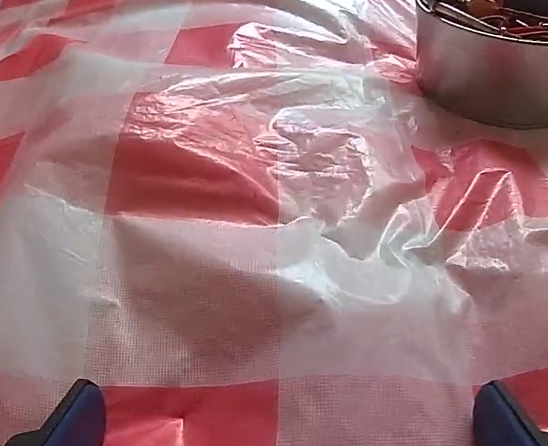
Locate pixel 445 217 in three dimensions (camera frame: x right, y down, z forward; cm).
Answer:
(5.9, -0.2, 15.4)

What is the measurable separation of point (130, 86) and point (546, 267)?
0.561ft

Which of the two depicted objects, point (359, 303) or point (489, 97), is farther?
point (489, 97)

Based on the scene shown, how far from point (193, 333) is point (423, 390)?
2.49 inches

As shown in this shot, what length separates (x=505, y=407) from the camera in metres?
0.09

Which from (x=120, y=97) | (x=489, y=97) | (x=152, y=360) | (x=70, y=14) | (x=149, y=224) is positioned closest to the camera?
(x=152, y=360)

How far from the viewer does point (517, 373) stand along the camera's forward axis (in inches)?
4.46

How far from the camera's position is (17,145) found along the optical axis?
0.17m

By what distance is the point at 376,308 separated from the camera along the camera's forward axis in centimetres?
12.7

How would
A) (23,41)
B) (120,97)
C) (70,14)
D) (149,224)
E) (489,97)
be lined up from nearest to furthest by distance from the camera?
(149,224)
(120,97)
(489,97)
(23,41)
(70,14)

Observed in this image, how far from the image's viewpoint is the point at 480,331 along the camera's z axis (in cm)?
12.3

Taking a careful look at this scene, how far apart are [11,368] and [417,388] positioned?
11.1cm

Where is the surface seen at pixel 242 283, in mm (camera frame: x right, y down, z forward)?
(-9, 17, 131)

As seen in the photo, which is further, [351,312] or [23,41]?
[23,41]

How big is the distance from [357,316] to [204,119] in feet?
0.30

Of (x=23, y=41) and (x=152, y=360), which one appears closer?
(x=152, y=360)

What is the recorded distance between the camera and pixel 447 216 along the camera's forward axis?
155 millimetres

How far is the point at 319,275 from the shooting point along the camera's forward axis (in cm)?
13.3

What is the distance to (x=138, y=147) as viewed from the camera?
0.510 feet

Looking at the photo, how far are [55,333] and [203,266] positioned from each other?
47 millimetres

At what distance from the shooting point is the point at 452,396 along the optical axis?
0.364 ft

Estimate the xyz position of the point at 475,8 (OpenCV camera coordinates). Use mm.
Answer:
(107, -117, 217)

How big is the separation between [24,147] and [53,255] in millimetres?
65
